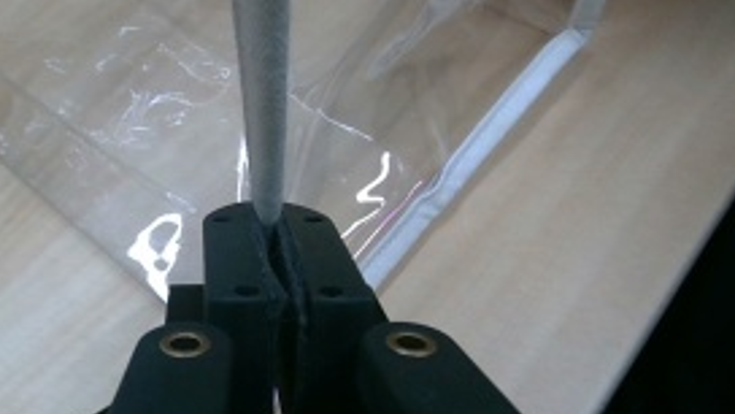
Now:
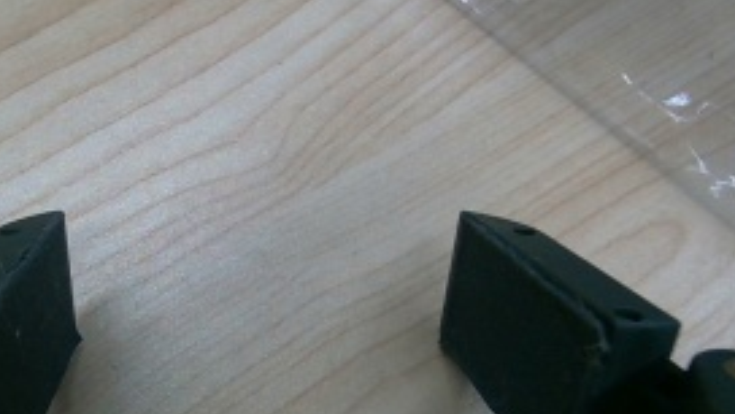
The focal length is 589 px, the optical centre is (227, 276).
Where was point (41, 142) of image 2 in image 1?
out of view
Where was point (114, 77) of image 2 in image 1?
out of view
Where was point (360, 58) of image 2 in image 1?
out of view
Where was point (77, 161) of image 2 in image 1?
out of view
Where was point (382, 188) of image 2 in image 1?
out of view
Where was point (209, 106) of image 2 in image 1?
out of view
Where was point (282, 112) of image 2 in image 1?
out of view
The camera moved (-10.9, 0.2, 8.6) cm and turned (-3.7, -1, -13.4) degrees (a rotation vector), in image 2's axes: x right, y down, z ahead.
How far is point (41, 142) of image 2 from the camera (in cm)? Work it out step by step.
In image 1: out of view, so can't triangulate
Depth by eye ≈ 12.1 cm
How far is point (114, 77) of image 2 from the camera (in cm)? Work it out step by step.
In image 1: out of view, so can't triangulate
Depth by eye ≈ 12.9 cm
